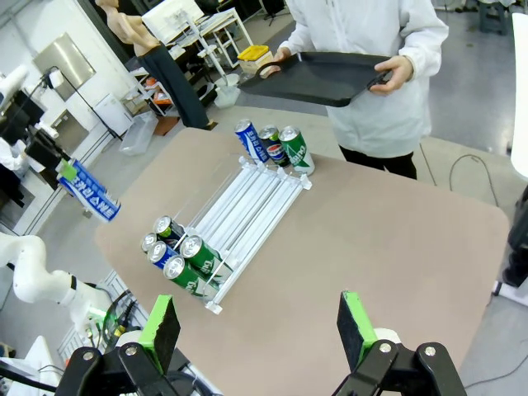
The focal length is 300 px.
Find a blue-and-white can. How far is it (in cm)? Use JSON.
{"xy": [244, 129], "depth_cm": 76.9}
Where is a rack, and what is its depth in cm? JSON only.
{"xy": [237, 209], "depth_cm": 77.7}
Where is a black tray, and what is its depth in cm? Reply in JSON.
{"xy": [328, 78], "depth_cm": 63.6}
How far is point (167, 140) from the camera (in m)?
3.17
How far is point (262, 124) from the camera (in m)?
2.57
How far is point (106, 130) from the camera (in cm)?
395.8
